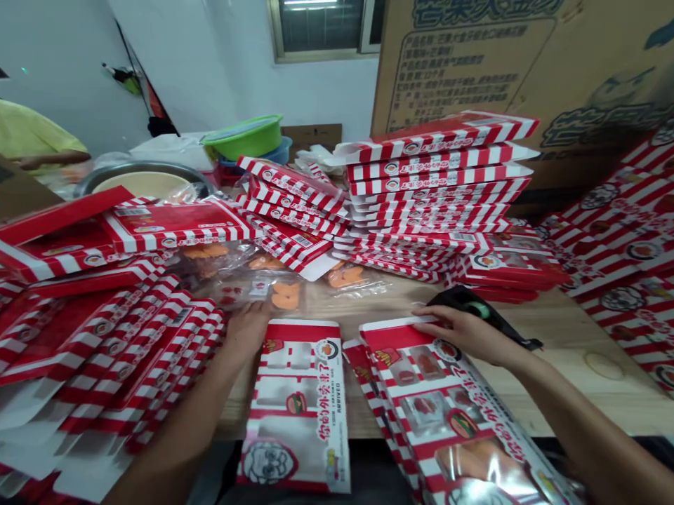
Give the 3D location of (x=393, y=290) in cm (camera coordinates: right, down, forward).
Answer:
(11.5, 10.8, 49.1)

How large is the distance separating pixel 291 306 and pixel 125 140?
215.8 cm

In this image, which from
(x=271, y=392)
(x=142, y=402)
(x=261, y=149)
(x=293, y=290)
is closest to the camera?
(x=142, y=402)

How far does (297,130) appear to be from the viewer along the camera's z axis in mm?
1619

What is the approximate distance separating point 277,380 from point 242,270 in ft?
0.906

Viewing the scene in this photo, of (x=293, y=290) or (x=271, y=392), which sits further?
(x=293, y=290)

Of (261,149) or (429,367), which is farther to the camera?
(261,149)

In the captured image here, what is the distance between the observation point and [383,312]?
0.447 metres

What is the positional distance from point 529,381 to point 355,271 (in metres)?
0.316

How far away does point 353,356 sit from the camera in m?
0.355

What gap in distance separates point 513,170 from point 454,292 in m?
0.258

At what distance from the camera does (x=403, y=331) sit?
332 mm

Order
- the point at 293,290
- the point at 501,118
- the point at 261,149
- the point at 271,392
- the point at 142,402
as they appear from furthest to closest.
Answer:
the point at 261,149 > the point at 293,290 > the point at 271,392 > the point at 501,118 > the point at 142,402

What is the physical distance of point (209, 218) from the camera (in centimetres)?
35.4

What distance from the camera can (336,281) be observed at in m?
0.484

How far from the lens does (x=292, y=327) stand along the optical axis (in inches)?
15.49

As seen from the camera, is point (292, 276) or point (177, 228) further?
point (292, 276)

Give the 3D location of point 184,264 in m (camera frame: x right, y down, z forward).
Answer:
(-0.326, 0.036, 0.436)

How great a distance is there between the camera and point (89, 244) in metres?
0.273

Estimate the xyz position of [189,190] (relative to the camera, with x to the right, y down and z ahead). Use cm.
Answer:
(-43.4, -24.1, 59.7)

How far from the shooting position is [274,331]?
1.262ft

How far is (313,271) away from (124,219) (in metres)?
0.324

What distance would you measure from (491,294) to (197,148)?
1.015 meters
